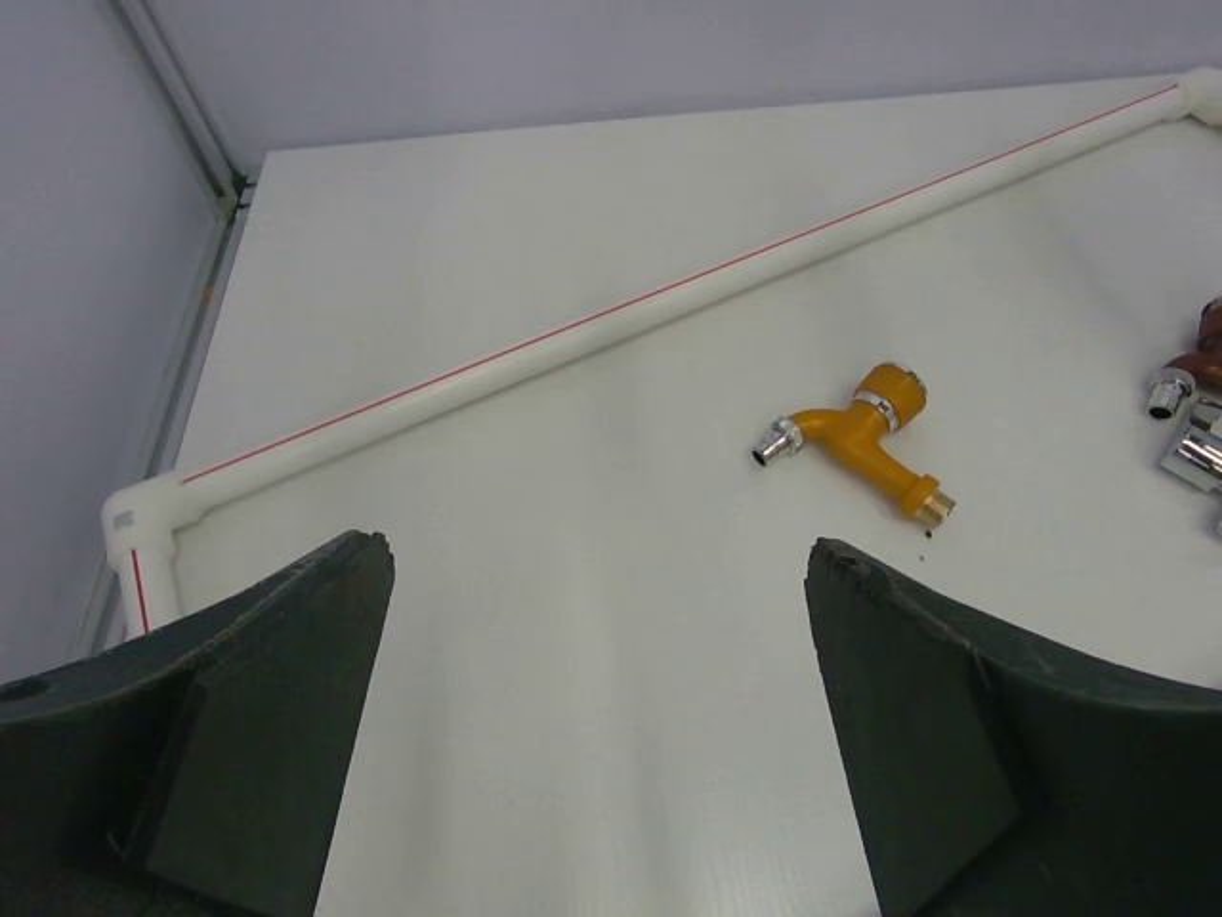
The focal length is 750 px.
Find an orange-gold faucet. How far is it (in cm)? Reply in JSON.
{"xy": [888, 396], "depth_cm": 44.5}
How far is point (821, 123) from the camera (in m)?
0.654
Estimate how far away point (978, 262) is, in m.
0.550
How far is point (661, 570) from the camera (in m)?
0.425
